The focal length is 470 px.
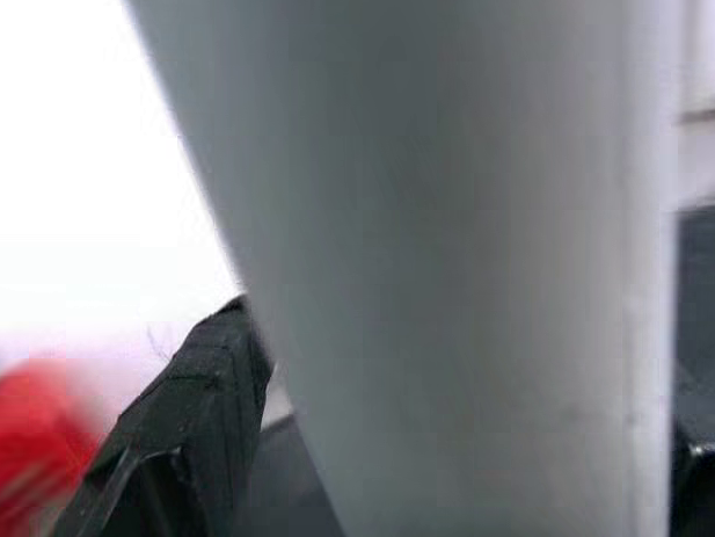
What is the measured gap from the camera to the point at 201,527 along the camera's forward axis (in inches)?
2.55

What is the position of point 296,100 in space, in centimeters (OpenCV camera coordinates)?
(-0.7, -1.9, 5.2)

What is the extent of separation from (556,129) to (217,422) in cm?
5.8

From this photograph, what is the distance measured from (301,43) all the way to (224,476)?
0.060m

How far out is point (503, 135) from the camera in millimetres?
42

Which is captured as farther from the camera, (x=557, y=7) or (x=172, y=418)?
(x=172, y=418)

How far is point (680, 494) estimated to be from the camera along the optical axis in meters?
0.063

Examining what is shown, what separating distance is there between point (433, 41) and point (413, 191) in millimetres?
16

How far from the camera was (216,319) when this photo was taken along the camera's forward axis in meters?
0.087

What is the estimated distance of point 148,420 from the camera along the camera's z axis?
0.212ft

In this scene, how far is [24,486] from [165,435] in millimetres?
1053

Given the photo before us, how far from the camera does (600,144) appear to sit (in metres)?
0.044

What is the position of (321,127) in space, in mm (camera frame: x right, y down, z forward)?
(-4, -15, 48)

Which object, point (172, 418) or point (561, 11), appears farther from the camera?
point (172, 418)

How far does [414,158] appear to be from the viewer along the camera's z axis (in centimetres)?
4.4

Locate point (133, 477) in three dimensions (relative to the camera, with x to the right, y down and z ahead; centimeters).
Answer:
(-2.8, 2.6, 5.9)

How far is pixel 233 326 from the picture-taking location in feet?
0.272

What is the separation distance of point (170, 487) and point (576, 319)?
5.5 cm

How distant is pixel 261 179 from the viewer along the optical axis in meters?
0.061
